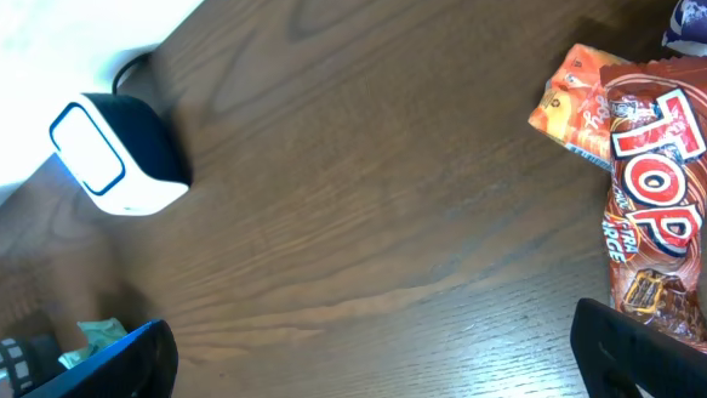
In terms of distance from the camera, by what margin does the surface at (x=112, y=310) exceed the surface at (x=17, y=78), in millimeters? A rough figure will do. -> Approx. 134 mm
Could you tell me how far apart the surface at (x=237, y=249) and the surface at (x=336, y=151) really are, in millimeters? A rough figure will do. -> Approx. 157 mm
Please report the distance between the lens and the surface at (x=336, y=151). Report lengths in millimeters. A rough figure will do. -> Approx. 337 mm
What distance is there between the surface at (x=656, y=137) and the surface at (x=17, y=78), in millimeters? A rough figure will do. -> Approx. 541 mm
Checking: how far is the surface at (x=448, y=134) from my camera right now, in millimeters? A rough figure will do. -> Approx. 289 mm
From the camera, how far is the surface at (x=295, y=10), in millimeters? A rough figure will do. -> Approx. 345 mm
